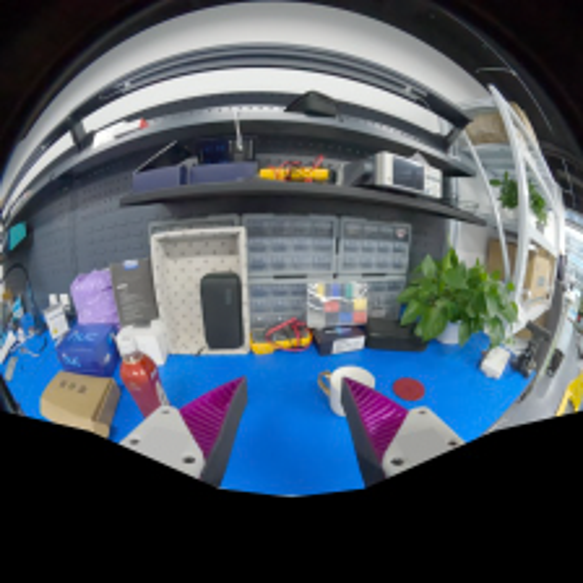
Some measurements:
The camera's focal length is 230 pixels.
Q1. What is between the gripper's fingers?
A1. Nothing is held between the fingers, though a white mug sits just by the right one.

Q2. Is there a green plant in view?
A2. Yes, there is

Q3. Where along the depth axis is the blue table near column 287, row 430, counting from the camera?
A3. 0.380 m

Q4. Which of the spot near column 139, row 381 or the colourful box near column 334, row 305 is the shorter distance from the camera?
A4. The spot near column 139, row 381

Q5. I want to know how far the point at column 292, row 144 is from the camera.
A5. 0.697 m

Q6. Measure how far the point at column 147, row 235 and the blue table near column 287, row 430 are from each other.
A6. 0.795 m

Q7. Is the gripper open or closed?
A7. It's open

